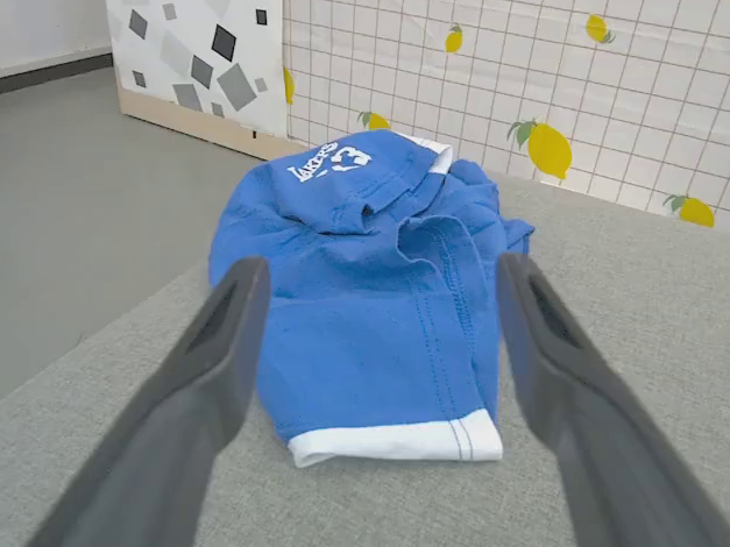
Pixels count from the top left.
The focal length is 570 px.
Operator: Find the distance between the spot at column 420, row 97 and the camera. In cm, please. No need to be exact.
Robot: Approximately 108 centimetres.
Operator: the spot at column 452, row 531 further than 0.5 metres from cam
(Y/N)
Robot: N
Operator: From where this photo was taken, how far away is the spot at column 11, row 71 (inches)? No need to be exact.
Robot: Estimated at 64 inches.
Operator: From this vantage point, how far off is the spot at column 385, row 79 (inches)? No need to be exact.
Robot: Roughly 43 inches.
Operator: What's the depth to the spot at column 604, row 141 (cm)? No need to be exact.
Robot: The camera is 94 centimetres from the spot at column 604, row 141.
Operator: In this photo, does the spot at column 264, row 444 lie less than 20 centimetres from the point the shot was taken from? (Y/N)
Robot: N
